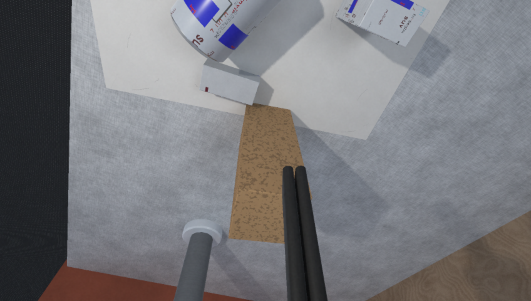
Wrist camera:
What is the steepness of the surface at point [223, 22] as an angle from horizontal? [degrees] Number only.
15
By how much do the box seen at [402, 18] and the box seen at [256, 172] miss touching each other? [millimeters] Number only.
135
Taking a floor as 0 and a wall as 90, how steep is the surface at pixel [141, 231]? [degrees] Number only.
0
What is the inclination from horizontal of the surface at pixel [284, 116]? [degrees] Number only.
90
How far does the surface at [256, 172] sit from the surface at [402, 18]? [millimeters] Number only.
200
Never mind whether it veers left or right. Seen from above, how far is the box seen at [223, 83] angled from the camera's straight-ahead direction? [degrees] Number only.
69
